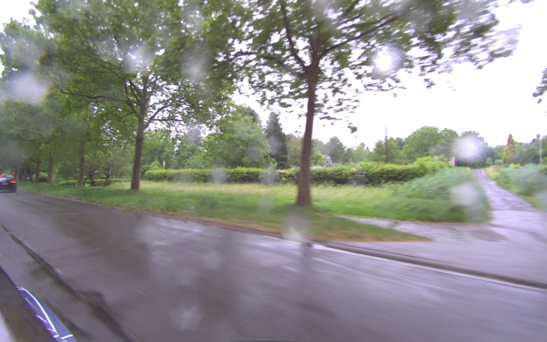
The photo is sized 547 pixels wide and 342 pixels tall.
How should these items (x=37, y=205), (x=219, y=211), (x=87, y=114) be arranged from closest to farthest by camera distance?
(x=219, y=211) < (x=37, y=205) < (x=87, y=114)

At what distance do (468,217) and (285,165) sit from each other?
47726mm

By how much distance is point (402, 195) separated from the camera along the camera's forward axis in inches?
649

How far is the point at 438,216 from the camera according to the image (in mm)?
13067

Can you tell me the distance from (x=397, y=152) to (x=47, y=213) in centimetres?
4777

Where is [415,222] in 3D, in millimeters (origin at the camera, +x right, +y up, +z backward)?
(6676, -2329, -12943)

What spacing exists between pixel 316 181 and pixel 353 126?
53.5 feet

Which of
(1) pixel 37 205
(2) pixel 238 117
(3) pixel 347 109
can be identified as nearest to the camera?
(3) pixel 347 109

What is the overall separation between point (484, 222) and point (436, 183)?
5.74 m

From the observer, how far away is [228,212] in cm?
928

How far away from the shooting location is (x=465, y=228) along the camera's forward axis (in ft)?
36.0

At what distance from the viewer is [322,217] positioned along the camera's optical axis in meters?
9.05

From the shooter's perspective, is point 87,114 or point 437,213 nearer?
point 437,213

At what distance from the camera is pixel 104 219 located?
977 cm

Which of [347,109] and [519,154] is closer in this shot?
[347,109]

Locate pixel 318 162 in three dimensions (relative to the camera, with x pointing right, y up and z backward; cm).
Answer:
(967, 143, -5636)

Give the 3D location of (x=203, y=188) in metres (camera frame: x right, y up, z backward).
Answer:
(-7.53, -2.05, -32.43)

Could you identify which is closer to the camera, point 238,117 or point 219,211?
point 219,211

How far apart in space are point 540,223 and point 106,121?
26.9 meters

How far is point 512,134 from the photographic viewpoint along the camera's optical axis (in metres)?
73.5

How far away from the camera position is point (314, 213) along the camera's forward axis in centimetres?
950

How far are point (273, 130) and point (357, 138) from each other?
4862 centimetres

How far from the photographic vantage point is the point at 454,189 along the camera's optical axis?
1679 cm
